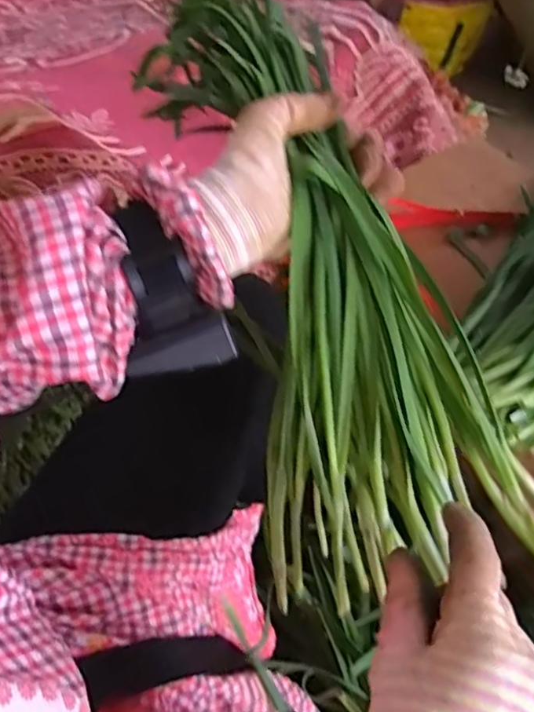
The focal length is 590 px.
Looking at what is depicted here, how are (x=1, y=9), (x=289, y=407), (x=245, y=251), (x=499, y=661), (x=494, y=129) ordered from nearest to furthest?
(x=499, y=661), (x=245, y=251), (x=289, y=407), (x=1, y=9), (x=494, y=129)

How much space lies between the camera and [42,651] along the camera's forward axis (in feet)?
0.964

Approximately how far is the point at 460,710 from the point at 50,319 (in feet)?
0.818

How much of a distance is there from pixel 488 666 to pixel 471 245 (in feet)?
1.897

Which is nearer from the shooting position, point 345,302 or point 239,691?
point 345,302

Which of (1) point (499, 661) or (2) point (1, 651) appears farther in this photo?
(2) point (1, 651)

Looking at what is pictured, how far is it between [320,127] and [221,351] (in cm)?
16.1

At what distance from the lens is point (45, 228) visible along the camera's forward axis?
293 mm

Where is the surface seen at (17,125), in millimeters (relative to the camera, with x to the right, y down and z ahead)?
(-222, -206, 531)

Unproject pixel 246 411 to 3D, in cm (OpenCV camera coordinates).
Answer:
(-2.1, 5.6, 59.0)

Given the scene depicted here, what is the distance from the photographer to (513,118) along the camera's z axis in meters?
1.249

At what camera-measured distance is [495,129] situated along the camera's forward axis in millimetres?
1279

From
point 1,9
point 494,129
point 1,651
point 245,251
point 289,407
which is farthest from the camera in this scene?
point 494,129

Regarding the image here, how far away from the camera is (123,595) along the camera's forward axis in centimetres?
40.8

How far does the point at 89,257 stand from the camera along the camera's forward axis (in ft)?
0.999

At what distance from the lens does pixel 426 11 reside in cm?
124.2

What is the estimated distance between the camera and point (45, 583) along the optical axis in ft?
1.286

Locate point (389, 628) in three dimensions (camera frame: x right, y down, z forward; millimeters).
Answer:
(58, 128, 274)

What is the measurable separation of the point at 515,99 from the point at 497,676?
1268 millimetres

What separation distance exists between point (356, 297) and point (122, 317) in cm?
13.8

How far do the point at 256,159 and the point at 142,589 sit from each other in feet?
0.967

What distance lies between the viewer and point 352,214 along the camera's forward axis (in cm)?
35.5

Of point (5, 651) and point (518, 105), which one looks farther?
point (518, 105)
